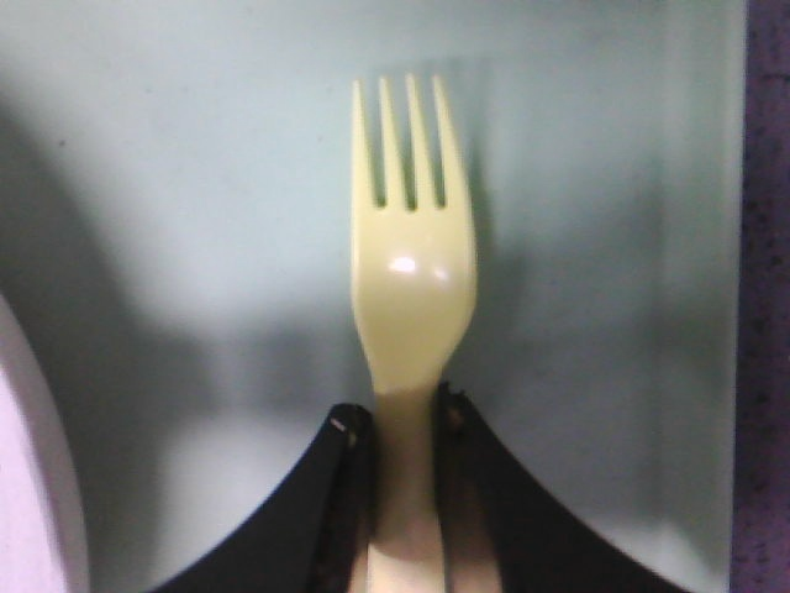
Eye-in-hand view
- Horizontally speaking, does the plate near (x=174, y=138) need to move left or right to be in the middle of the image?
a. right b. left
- a
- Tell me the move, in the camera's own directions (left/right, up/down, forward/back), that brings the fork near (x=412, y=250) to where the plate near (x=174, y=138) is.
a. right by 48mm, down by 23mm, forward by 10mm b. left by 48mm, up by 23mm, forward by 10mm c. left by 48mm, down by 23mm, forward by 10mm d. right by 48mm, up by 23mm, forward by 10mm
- b
